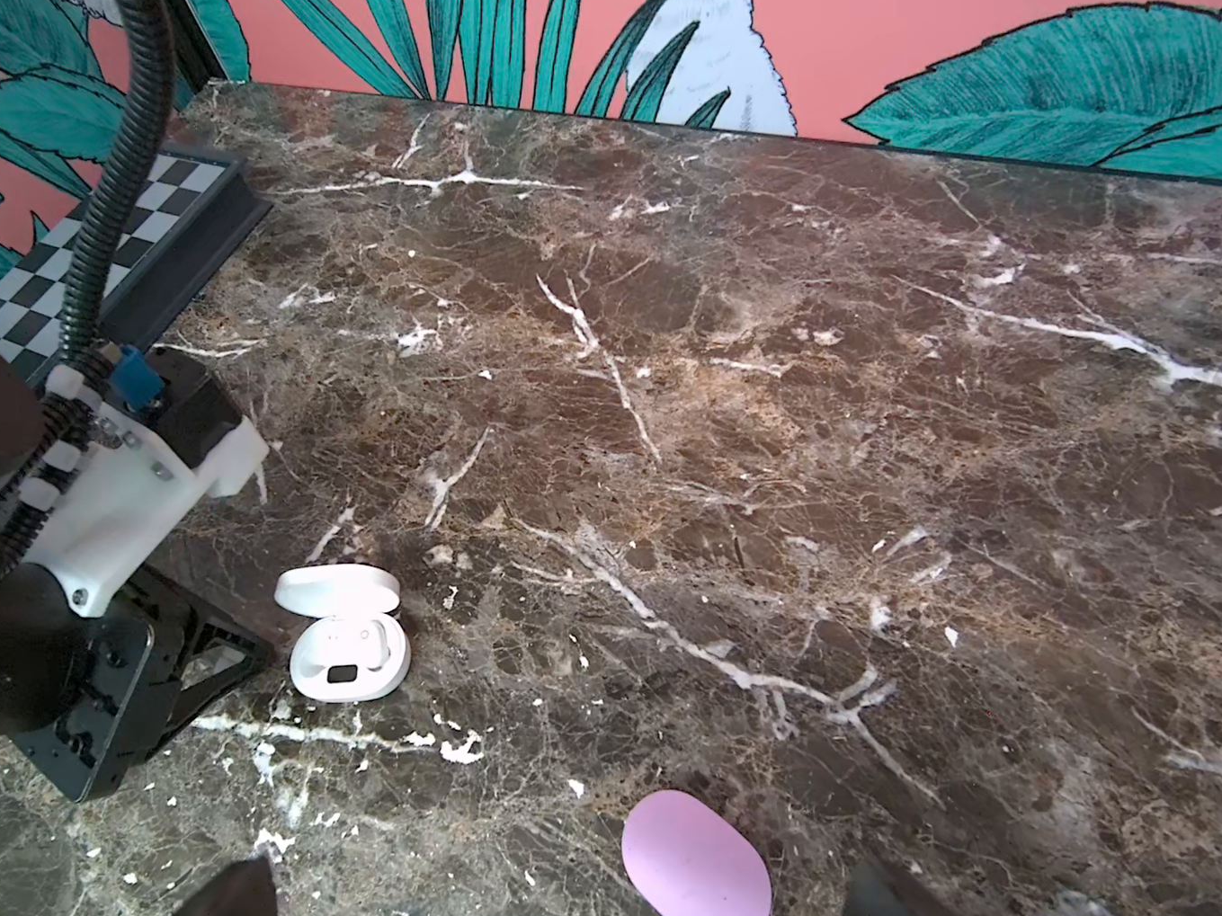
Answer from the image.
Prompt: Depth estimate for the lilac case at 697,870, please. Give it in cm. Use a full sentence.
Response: Looking through the camera, the lilac case at 697,870 is about 23.0 cm away.

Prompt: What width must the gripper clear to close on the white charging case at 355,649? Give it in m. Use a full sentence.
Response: A grasp on the white charging case at 355,649 requires a jaw opening of about 0.052 m.

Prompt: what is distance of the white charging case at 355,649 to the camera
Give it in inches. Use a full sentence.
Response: In camera coordinates, the white charging case at 355,649 has a depth of 11.7 in.

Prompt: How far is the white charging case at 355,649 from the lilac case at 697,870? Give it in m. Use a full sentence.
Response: The real-world distance between the white charging case at 355,649 and the lilac case at 697,870 is approximately 0.180 m.

